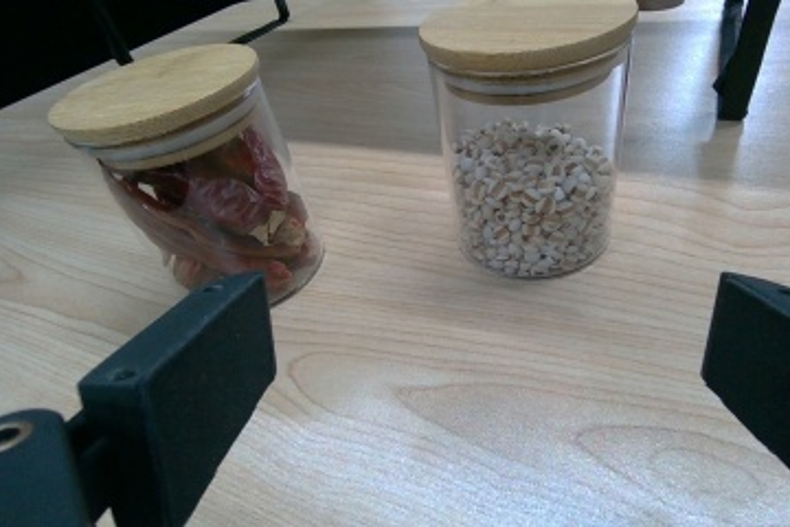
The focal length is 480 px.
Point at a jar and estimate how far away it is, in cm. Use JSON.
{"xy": [170, 121], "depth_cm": 14.5}
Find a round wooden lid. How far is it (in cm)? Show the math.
Location: (176, 86)
Edge pixels: (52, 123), (255, 69)
Size in pixels = √((255 - 52)² + (123 - 69)²) = 210 px
Real size ≈ 6.5 cm
Depth = focal length × real size / size in pixels = 480 × 6.5 / 210 = 14.9 cm
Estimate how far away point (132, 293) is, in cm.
22.2
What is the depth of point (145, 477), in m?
0.06
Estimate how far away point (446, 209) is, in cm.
23.9
